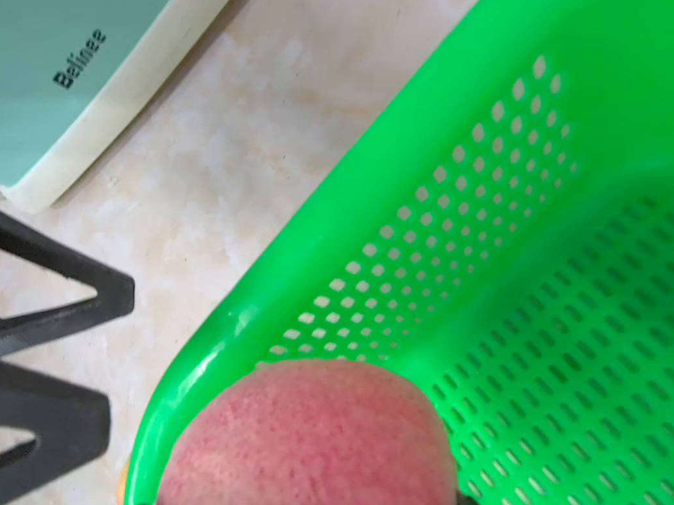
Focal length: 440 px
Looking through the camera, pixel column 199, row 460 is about 9 cm away.
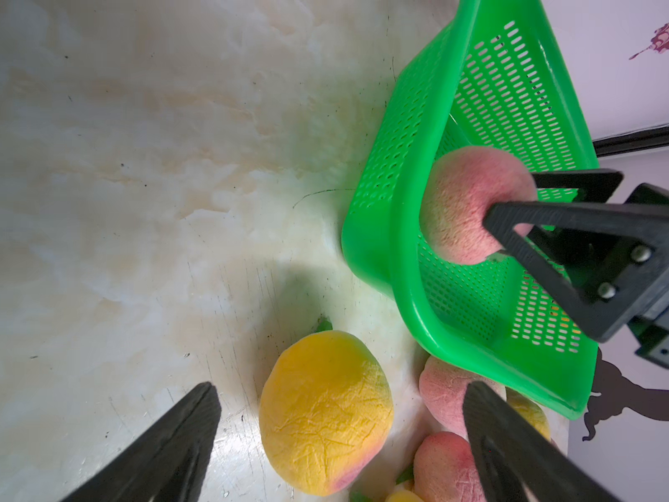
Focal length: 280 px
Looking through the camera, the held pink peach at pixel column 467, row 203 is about 16 cm away.
